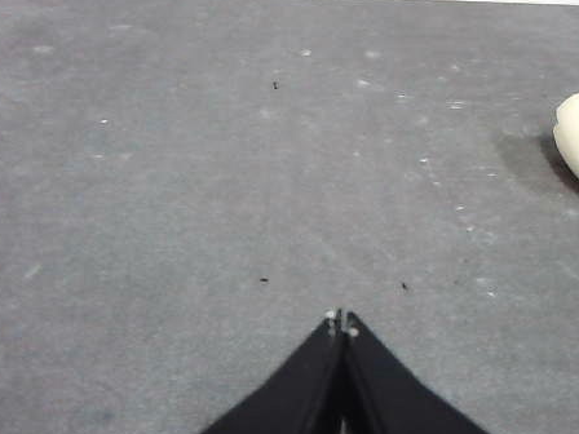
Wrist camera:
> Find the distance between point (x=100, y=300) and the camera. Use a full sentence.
Looking through the camera, point (x=100, y=300) is about 0.287 m away.
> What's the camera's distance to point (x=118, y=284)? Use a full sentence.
From the viewpoint of this photo, point (x=118, y=284) is 0.295 m away.
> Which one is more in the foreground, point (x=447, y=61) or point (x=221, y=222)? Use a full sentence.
Between point (x=447, y=61) and point (x=221, y=222), the lens is nearest to point (x=221, y=222).
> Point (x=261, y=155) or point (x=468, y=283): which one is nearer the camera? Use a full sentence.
Measured from the camera, the closer of point (x=261, y=155) and point (x=468, y=283) is point (x=468, y=283).
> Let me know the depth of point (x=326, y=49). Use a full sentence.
Point (x=326, y=49) is at a depth of 0.554 m.
